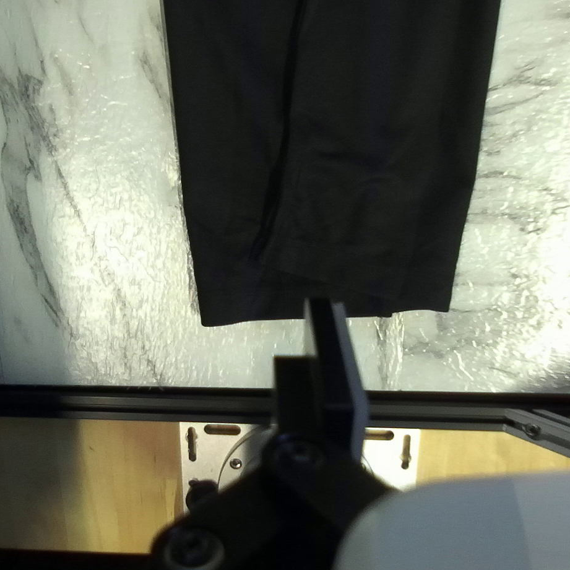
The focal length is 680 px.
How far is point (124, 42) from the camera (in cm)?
44.4
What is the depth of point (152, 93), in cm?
45.3
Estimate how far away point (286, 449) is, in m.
0.109
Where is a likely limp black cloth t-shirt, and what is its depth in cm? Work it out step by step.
Position in the image: (330, 69)
Opposite edges: (179, 152), (477, 152)
Size in the image = 477 − 179 = 298 px
Real size ≈ 19.7 cm
Depth = focal length × real size ÷ size in the image = 680 × 19.7 ÷ 298 = 45.0 cm
